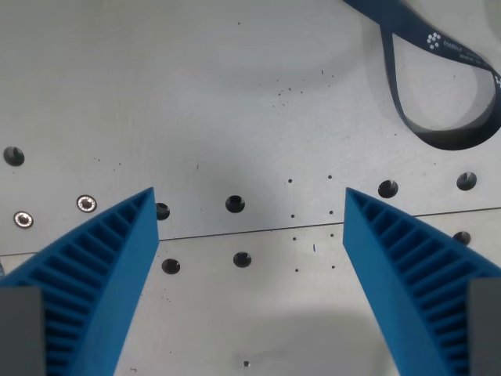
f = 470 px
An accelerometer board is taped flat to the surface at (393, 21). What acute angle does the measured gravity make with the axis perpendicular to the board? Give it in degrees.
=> About 4°.
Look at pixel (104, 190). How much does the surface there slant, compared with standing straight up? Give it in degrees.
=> About 90°.
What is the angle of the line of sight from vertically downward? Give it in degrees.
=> About 25°.
